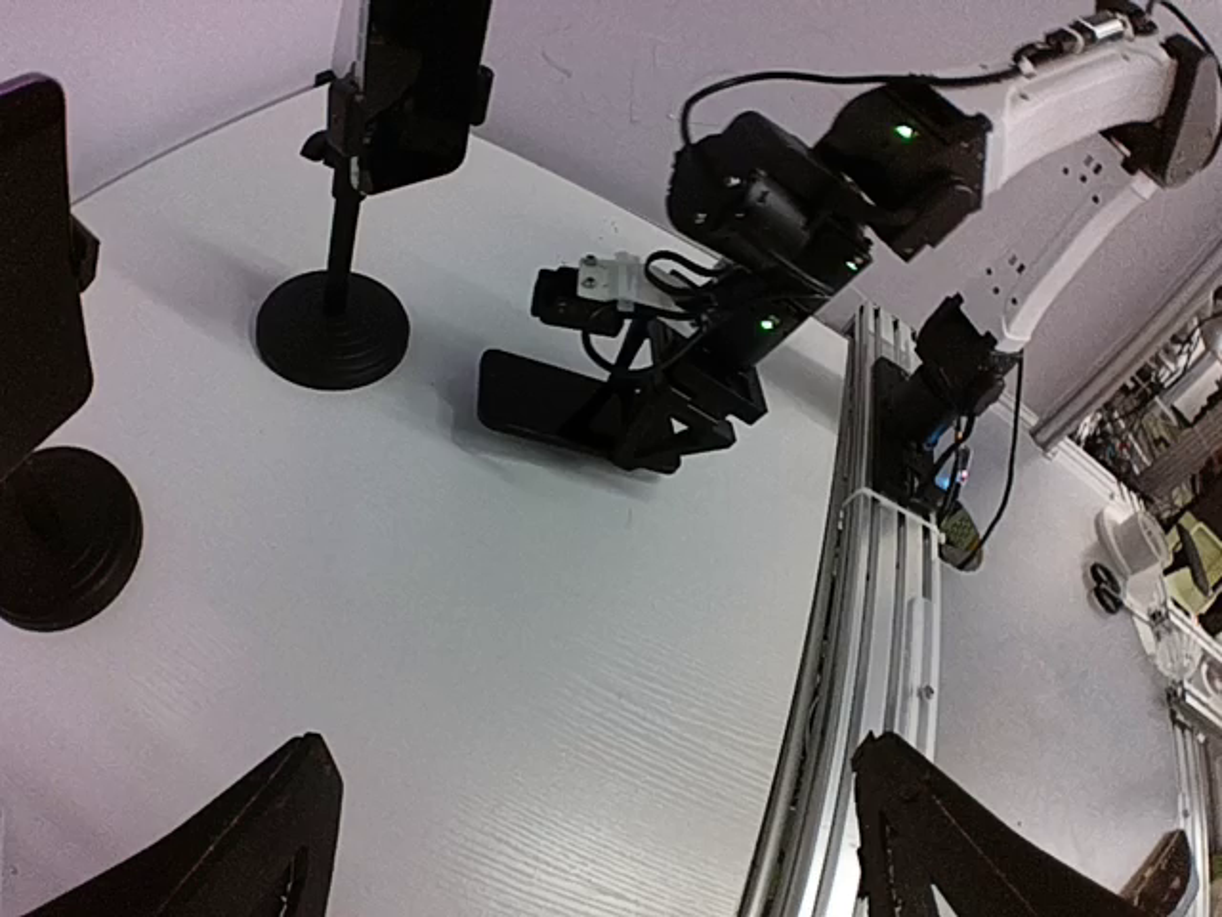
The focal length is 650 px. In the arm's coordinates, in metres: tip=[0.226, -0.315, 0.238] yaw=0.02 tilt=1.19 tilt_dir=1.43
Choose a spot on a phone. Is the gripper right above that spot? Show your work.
Phone: pixel (44, 352)
Going straight down, the gripper lands at: (416, 865)
Offset right in the image ≈ -0.189 m
Offset up in the image ≈ 0.124 m
Image right, in the arm's axes = (cos(yaw), sin(yaw)) = (cos(0.02), sin(0.02)) = (1.000, 0.020)
Image up, in the arm's axes = (-sin(yaw), cos(yaw)) = (-0.020, 1.000)
Move = offset right × image right + offset up × image up = -0.189 × (1.000, 0.020) + 0.124 × (-0.020, 1.000) = (-0.191, 0.120) m
New position = tip + move = (0.226, -0.315) + (-0.191, 0.120) = (0.035, -0.195) m
Distance to move = √((-0.191)² + 0.120²) = 0.226 m
Lined up (within 0.02 m)? 0.226 ≥ 0.02, so no
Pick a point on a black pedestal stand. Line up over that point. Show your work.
Black pedestal stand: pixel (69, 511)
Going straight down, the gripper lands at: (416, 865)
Offset right in the image ≈ -0.225 m
Offset up in the image ≈ 0.136 m
Image right, in the arm's axes = (cos(yaw), sin(yaw)) = (cos(0.02), sin(0.02)) = (1.000, 0.020)
Image up, in the arm's axes = (-sin(yaw), cos(yaw)) = (-0.020, 1.000)
Move = offset right × image right + offset up × image up = -0.225 × (1.000, 0.020) + 0.136 × (-0.020, 1.000) = (-0.228, 0.132) m
New position = tip + move = (0.226, -0.315) + (-0.228, 0.132) = (-0.002, -0.183) m
Distance to move = √((-0.228)² + 0.132²) = 0.263 m
Lined up already (within 0.02 m)? 0.263 ≥ 0.02, so no
